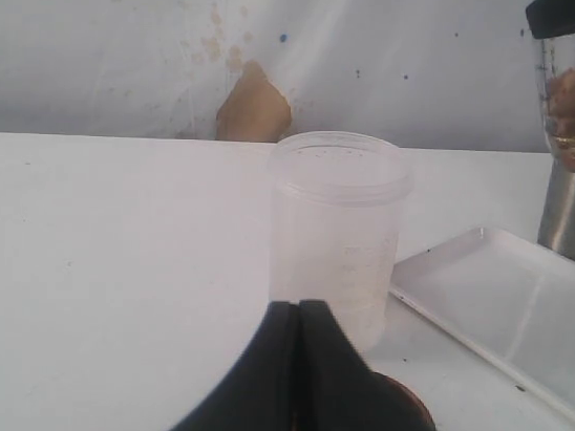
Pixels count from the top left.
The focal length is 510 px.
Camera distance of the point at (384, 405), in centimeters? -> 7.6 centimeters.
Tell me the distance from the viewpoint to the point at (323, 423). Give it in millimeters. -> I'd say 72 millimeters.
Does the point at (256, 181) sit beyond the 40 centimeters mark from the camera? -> yep
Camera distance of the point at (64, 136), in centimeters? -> The point at (64, 136) sits about 69.2 centimeters away.
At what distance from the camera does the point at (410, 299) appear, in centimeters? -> The point at (410, 299) sits about 42.8 centimeters away.
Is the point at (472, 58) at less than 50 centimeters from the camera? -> nope
